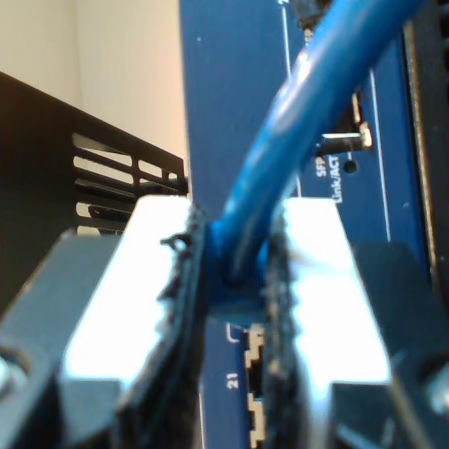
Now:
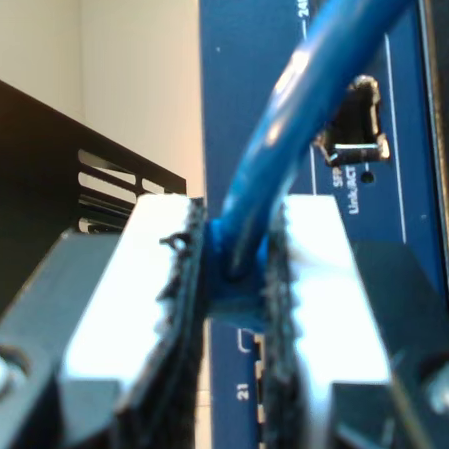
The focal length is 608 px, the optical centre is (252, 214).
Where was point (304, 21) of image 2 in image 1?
[284, 8]
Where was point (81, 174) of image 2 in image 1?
[76, 158]
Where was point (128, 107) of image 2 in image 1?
[125, 84]
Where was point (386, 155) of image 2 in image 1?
[368, 144]
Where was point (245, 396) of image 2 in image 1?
[235, 385]
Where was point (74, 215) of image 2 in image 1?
[71, 200]
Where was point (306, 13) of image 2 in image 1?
[286, 0]
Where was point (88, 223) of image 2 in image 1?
[85, 206]
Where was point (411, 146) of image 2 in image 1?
[393, 134]
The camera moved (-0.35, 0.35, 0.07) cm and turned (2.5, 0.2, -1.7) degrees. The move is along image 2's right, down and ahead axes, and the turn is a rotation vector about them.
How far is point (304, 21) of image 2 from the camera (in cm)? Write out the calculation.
In image 1: (284, 8)
Lens distortion: small
With the camera's turn undone = (284, 8) rotated by (-2.5, -0.2, 1.7) degrees = (287, 38)
Parallax in x = 287 - 304 = -17 px
Pixels from centre = 287 - 252 = 35 px
Depth = (focal length * move right - pixels from centre * move ahead) / parallax = (608 * (-0.35) - 35 * 0.07) / (-17) = (-212.8 - 2.45) / (-17) = -215.25 / (-17) = 12.7 cm
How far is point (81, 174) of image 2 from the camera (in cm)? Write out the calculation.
In image 1: (76, 158)
Lens distortion: small
With the camera's turn undone = (76, 158) rotated by (-2.5, -0.2, 1.7) degrees = (76, 179)
Parallax in x = 76 - 81 = -5 px, too small to triangulate
Estimated depth ~ 39.8 cm
